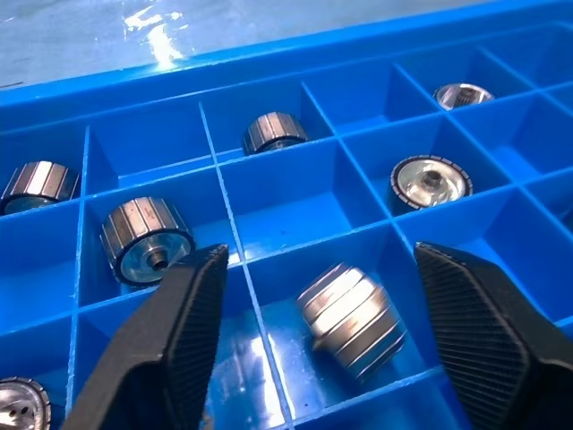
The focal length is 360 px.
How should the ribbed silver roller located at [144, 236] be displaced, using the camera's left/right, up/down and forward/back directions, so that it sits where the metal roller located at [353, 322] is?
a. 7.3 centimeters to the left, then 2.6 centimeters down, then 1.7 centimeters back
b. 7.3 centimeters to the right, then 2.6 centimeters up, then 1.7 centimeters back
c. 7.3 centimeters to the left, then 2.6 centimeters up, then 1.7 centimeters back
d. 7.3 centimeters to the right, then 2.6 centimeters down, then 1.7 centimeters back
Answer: d
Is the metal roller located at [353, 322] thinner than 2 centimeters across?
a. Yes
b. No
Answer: b
